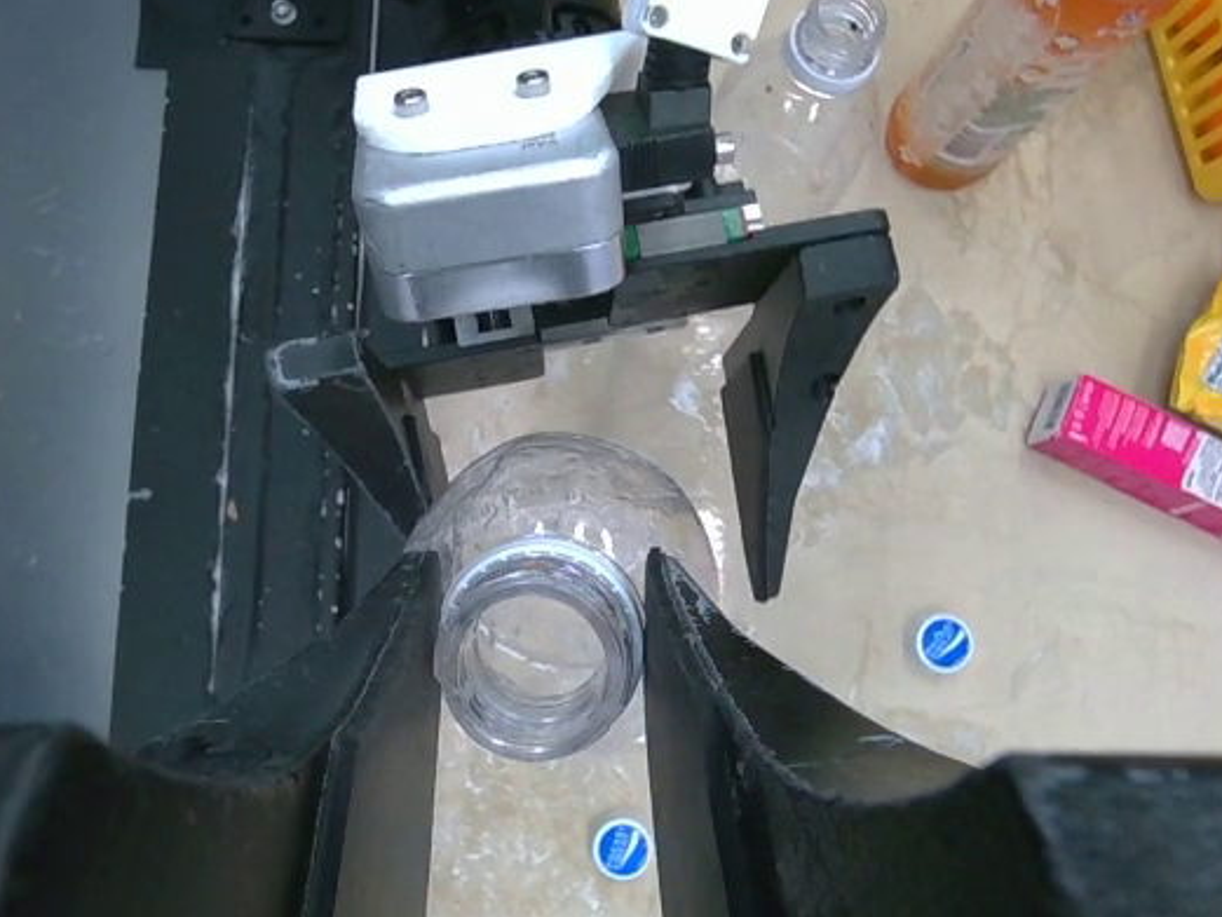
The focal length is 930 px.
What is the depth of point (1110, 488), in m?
0.487
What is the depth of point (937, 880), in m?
0.042
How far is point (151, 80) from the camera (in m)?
0.503
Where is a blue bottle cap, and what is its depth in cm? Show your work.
Location: (620, 847)
Edge pixels: (621, 819), (621, 880)
Size in the image = 880 - 819 = 61 px
Actual size: about 2.9 cm
Depth = focal length * actual size / size in the image = 930 * 2.9 / 61 = 44.2 cm
